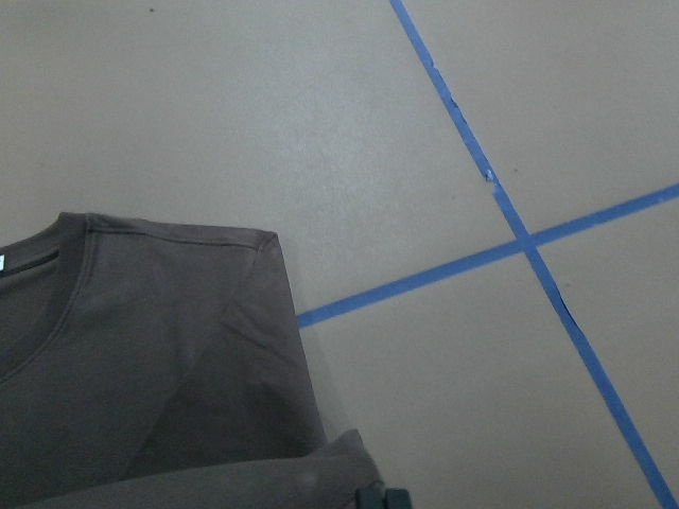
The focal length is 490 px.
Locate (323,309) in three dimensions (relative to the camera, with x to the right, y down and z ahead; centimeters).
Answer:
(-1.2, 3.8, 32.9)

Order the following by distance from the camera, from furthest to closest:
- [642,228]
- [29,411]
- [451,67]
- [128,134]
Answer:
[451,67] > [128,134] > [642,228] > [29,411]

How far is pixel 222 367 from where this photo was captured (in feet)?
1.023

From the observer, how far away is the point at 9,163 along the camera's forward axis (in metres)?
0.375

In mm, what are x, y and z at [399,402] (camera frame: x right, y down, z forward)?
(36, 93, 305)

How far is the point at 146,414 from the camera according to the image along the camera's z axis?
0.988 feet

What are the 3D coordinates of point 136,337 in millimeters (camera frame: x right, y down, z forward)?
(-133, 55, 320)

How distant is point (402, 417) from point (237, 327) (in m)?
0.120

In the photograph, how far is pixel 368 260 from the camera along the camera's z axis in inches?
13.52

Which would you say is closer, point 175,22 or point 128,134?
point 128,134

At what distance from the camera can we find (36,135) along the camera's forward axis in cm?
38.5

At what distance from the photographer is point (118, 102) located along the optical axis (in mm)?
398

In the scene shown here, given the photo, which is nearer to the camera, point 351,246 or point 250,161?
point 351,246

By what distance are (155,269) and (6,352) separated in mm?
105

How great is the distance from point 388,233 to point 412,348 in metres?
0.084

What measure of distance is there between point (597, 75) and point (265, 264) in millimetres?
318

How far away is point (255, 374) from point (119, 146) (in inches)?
8.31

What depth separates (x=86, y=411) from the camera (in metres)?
0.302

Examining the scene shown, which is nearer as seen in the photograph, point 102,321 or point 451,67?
point 102,321

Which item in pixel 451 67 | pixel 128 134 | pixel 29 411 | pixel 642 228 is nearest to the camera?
pixel 29 411

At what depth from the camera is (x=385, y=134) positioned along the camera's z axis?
38.7cm

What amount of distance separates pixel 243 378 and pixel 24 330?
15.0 cm

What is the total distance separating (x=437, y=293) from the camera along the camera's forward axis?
0.334 metres
